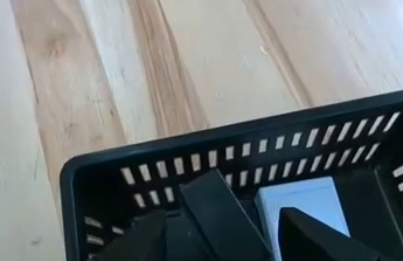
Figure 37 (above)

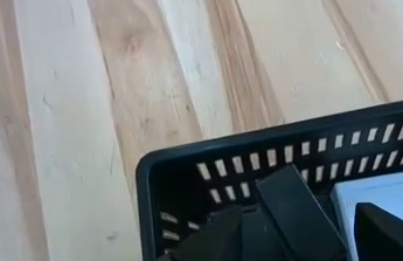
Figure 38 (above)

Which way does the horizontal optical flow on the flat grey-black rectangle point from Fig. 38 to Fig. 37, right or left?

left

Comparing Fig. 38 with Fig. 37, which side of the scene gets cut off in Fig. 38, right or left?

right

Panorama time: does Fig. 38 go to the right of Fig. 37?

no

